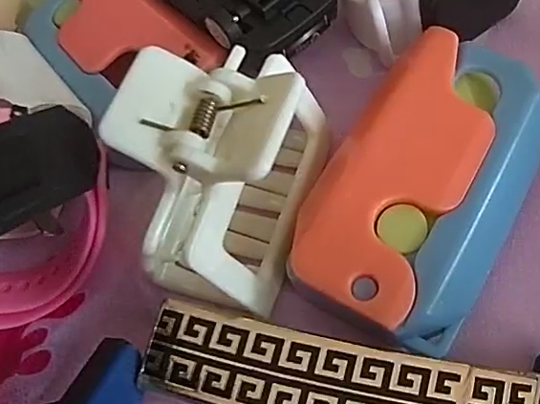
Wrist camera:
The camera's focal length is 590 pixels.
Would the NumPy slice img[:, img.shape[1] // 2:] include the orange-and-blue toy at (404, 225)? Answer: yes
Which half of the photo would a careless crop have to discard to lose the orange-and-blue toy, right or left? Answer: right
